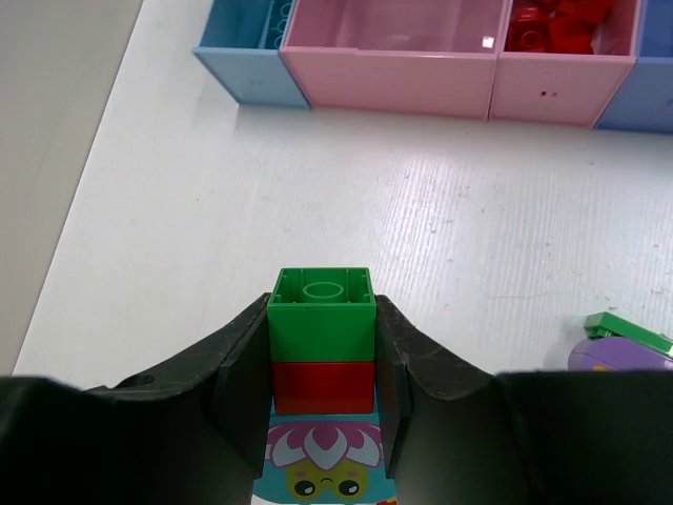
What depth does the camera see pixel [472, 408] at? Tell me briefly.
Pixel [472, 408] lies at roughly 4.3 centimeters from the camera.
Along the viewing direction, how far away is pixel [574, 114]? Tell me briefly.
Pixel [574, 114] is at a depth of 28.9 centimeters.
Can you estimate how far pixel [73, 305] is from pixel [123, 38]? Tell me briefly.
The distance separating pixel [123, 38] and pixel [73, 305] is roughly 28.2 centimeters.
